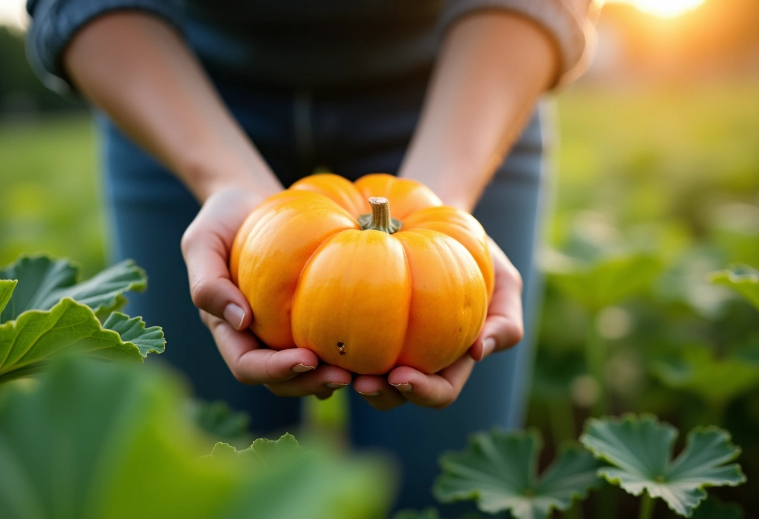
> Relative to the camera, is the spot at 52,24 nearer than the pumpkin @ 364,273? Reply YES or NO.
NO
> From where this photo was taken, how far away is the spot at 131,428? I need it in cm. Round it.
Roughly 38 cm from the viewpoint.
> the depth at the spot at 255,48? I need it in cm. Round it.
Depth: 79 cm.
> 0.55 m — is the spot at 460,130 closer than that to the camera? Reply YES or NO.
NO
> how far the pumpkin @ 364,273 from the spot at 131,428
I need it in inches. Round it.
Approximately 8 in.
